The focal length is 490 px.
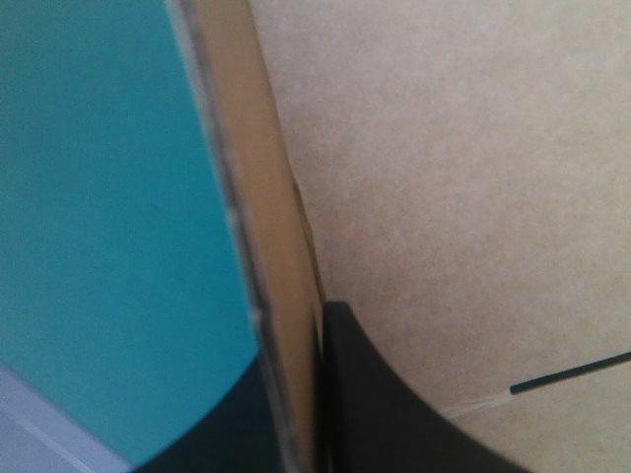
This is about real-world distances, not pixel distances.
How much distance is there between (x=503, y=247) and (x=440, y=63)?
0.270 ft

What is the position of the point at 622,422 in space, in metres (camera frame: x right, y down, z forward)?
(0.137, 0.093, 0.217)

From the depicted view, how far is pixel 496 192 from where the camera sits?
0.670 feet

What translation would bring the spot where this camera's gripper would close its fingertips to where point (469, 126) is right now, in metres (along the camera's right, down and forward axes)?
(0.063, -0.067, 0.079)

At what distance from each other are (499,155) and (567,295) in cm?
6.7

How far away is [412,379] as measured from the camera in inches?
9.79

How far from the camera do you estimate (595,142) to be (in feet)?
0.613

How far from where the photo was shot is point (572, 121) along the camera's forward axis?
0.615ft

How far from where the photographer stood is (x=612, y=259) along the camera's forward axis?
197mm

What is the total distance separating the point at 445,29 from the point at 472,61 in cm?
1.7

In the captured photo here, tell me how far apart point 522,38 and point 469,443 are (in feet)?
0.532

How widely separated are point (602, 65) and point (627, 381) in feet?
0.438

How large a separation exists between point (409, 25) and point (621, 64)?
77mm

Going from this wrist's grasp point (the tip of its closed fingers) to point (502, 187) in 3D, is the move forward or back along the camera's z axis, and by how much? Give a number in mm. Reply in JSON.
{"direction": "forward", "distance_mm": 83}

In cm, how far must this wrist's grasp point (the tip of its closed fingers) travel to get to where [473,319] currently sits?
13.0

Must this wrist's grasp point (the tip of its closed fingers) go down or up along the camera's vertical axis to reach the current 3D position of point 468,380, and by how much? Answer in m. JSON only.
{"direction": "down", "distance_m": 0.050}

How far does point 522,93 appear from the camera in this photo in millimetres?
188

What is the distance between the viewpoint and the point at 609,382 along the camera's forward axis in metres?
0.213

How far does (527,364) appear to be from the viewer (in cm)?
22.4

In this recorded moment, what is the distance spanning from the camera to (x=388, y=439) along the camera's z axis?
0.065 m

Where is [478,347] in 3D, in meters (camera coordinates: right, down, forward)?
(0.078, 0.063, 0.230)

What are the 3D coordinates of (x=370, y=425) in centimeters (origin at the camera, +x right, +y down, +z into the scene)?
(0.8, 3.0, 6.9)
